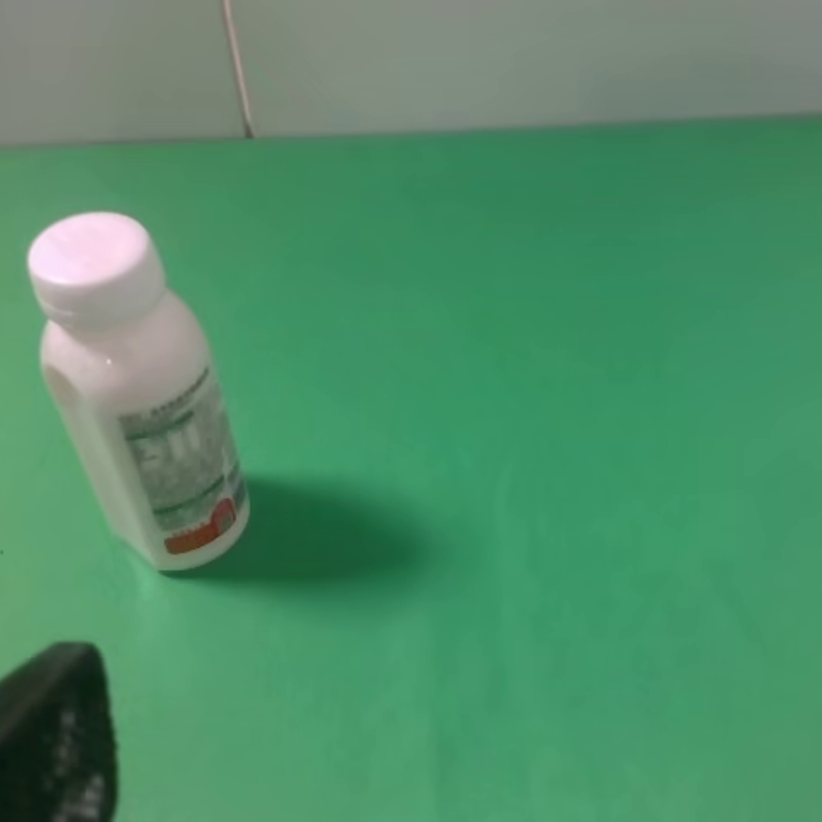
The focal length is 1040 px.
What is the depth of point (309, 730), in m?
0.376
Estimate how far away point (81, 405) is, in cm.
36.3
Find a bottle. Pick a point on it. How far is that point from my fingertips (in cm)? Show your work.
Where the fingertips would meet: at (493, 673), depth: about 12.0 cm
Bottle: at (129, 372), depth: about 35.2 cm
Forward = object depth - fingertip depth = 35.2 - 12.0 = 23.2 cm
Right of the fingertips: about -11.7 cm
Down from the fingertips: about -4.4 cm
Total distance = sqrt(forward^2 + right^2 + down^2) = sqrt(23.2^2 + (-11.7)^2 + (-4.4)^2) = 26.4 cm
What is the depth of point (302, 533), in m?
0.439
